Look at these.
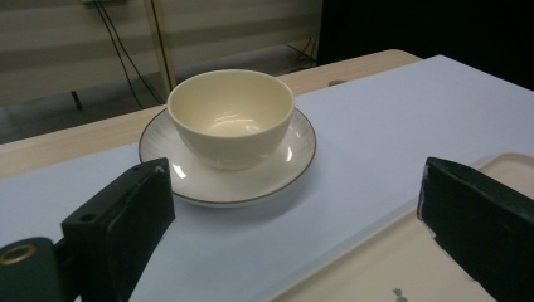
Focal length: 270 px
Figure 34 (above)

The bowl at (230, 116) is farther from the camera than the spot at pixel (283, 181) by 7.3 centimetres.
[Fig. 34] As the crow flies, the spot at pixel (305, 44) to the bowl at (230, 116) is 165.5 centimetres.
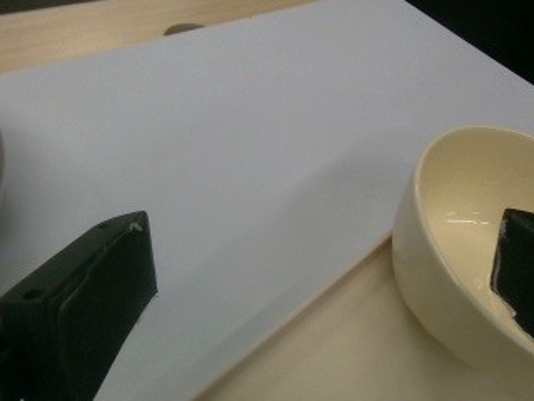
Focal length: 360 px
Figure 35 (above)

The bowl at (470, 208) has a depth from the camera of 20.8 centimetres.
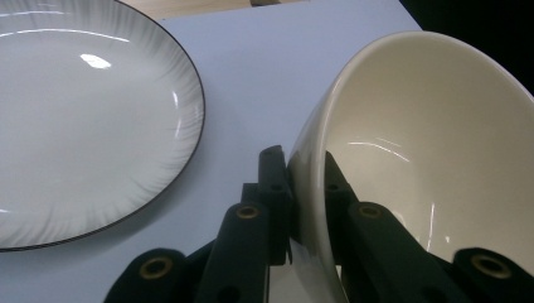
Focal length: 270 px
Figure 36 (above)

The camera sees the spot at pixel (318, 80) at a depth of 29.7 centimetres.
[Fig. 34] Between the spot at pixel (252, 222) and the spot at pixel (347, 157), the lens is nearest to the spot at pixel (252, 222).
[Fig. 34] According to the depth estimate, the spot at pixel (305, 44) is 182.1 centimetres from the camera.
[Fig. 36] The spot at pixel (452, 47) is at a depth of 9.3 centimetres.
